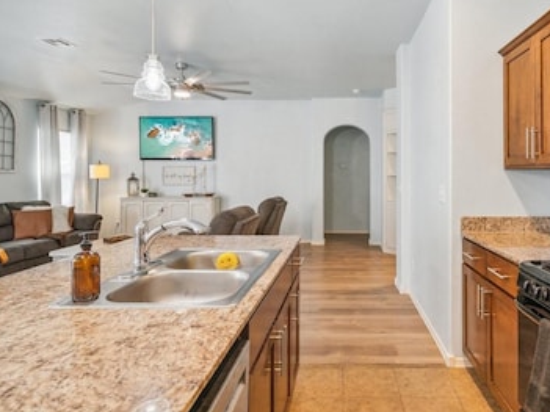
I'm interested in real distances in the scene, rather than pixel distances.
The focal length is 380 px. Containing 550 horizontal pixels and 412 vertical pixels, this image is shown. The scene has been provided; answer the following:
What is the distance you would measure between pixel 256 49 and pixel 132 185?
14.0 feet

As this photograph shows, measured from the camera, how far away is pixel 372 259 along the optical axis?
5681 millimetres

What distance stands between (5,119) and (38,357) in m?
6.81

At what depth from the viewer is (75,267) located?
1319 mm

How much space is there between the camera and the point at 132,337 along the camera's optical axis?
3.42ft

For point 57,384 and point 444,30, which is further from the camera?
point 444,30

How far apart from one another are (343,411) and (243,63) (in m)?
4.10

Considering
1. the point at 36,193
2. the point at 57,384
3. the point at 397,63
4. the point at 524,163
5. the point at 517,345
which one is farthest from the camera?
the point at 36,193

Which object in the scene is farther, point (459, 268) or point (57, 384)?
point (459, 268)

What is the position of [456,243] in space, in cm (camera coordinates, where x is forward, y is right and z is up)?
(237, 121, -25)

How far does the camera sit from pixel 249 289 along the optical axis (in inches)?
54.9

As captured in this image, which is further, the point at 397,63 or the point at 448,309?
the point at 397,63

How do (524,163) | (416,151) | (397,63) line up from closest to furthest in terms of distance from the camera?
1. (524,163)
2. (416,151)
3. (397,63)

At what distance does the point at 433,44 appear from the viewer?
8.99ft

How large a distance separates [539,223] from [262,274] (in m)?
1.91

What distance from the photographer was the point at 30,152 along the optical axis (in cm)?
701

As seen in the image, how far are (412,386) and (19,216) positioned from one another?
562 centimetres

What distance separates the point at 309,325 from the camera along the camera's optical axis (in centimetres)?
332

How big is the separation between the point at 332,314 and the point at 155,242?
5.90 feet

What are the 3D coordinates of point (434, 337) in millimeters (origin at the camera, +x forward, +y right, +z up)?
(2804, 1234, -1000)

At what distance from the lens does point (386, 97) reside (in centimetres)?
583

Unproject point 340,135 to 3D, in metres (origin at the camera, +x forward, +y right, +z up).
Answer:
(8.10, 1.48, 1.54)

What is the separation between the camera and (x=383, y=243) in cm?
616
